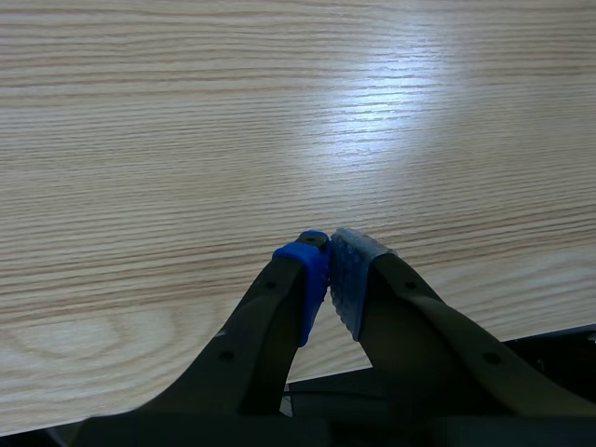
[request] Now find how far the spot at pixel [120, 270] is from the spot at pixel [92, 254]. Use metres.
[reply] 0.012 metres
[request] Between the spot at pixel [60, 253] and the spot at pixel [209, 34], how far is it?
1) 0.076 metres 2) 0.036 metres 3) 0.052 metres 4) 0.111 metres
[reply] 4
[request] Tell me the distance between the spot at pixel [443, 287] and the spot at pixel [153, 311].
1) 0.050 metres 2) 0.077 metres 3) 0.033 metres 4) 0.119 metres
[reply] 4
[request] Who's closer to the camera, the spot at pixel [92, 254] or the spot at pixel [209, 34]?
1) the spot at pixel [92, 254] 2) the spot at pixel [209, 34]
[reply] 1
